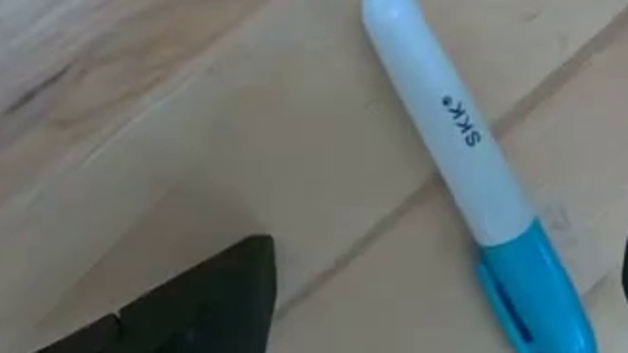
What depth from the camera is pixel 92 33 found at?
104 mm

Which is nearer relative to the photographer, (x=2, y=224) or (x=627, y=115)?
(x=2, y=224)

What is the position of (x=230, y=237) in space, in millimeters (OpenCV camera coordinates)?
(-14, 11, 112)

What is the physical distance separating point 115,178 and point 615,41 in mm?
102

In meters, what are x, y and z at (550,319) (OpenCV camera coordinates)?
(0.046, 0.028, 0.116)

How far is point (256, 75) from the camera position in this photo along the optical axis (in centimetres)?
11.0

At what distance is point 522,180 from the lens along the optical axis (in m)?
0.12

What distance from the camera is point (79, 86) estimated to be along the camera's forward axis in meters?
0.10

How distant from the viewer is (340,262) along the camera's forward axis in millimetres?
117

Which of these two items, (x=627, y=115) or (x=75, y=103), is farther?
(x=627, y=115)

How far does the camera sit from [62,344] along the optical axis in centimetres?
7.1

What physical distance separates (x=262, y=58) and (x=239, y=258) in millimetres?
36

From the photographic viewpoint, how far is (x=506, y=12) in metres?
0.12

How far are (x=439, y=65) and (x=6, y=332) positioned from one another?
0.277ft

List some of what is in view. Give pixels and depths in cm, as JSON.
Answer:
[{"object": "blue cap", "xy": [544, 306], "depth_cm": 11.5}]

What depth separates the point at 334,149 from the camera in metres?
0.11

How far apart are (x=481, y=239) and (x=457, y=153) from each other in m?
0.02
